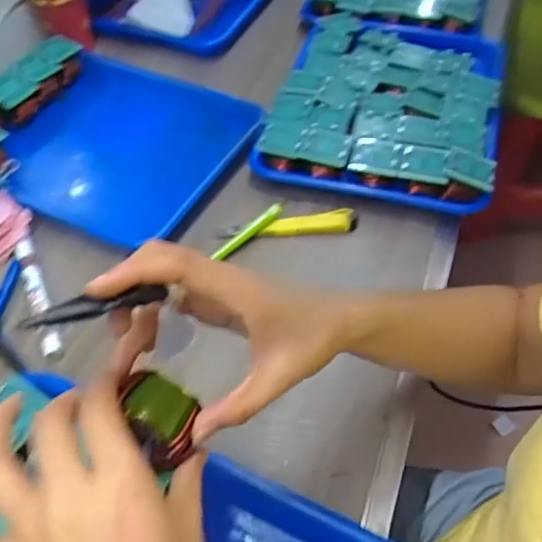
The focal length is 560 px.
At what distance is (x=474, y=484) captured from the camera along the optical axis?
1.735ft

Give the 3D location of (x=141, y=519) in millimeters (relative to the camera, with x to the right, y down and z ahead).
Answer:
(-48, 92, 210)

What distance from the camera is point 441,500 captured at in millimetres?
519

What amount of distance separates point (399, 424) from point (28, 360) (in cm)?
30.7

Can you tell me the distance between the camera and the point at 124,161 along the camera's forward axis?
71.1cm

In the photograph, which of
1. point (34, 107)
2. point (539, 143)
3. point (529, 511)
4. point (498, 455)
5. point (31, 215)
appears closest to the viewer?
point (529, 511)

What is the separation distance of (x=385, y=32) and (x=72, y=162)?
429 millimetres

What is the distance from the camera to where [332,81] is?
0.640 metres

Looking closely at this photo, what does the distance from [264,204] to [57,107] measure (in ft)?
1.042

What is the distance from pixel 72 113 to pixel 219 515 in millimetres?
557

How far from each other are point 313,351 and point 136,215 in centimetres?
44.5

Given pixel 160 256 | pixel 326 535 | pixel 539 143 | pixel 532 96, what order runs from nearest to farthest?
pixel 160 256, pixel 326 535, pixel 532 96, pixel 539 143

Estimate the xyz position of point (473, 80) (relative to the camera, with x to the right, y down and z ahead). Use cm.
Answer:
(23.1, -21.8, 64.1)

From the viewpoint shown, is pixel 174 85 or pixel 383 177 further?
pixel 174 85

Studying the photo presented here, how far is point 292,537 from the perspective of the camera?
0.375 meters

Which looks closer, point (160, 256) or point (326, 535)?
point (160, 256)

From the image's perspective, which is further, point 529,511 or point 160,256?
point 529,511

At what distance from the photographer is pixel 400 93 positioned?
2.087 ft

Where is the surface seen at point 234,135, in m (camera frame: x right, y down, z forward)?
(-0.044, -0.165, 0.686)

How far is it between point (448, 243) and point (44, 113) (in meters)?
0.517

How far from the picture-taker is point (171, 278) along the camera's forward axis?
253mm

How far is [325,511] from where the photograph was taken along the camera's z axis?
0.368 metres

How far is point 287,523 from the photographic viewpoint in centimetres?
37.7
